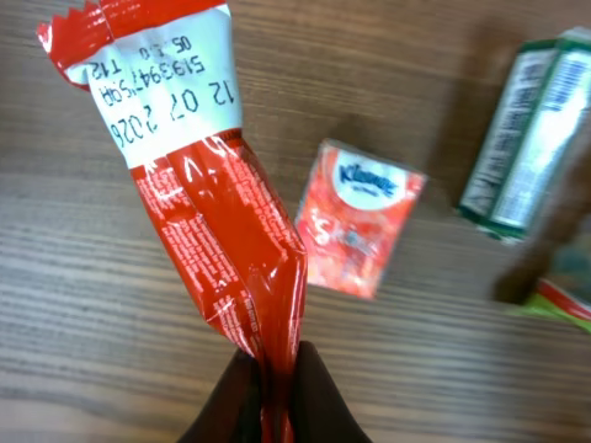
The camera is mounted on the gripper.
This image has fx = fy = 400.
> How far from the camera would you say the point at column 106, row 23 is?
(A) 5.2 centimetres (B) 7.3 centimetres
B
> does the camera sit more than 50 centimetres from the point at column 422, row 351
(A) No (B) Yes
A
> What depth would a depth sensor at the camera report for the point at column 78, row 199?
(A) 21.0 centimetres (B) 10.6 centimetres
A
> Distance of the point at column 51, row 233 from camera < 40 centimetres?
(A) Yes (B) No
A
